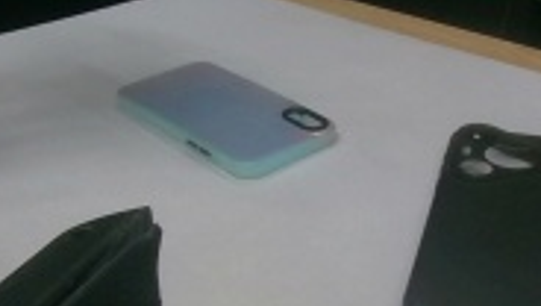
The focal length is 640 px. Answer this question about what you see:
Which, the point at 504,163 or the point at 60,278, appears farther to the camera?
the point at 504,163

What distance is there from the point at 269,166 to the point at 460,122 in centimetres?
12.8

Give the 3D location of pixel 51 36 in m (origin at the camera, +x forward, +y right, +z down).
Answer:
(0.577, -0.180, -0.096)

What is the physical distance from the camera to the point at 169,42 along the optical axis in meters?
0.551

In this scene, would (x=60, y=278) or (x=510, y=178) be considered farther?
(x=510, y=178)

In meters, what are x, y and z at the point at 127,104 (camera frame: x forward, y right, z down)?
(0.438, -0.091, -0.031)

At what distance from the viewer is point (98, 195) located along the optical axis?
350mm

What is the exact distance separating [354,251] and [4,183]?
0.649ft

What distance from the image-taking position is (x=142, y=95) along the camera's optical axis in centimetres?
43.9

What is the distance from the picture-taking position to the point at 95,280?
76 mm

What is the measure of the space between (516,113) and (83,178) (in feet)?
0.866

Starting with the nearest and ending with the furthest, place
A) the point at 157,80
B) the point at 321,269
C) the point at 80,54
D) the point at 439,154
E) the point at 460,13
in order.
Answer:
1. the point at 321,269
2. the point at 439,154
3. the point at 157,80
4. the point at 80,54
5. the point at 460,13

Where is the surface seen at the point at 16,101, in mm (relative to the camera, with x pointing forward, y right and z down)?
(463, -169, -33)

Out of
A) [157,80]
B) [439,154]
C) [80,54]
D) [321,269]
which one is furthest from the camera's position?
[80,54]

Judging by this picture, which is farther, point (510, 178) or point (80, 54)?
point (80, 54)

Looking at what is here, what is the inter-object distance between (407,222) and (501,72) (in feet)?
0.688

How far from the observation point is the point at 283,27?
573 millimetres

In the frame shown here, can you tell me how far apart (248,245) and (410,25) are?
38.8 centimetres

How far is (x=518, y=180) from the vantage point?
31.1cm

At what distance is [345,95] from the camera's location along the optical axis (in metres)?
0.439

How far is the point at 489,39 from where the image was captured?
577 mm

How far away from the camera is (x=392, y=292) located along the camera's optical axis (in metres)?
0.262

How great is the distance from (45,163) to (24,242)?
0.076m
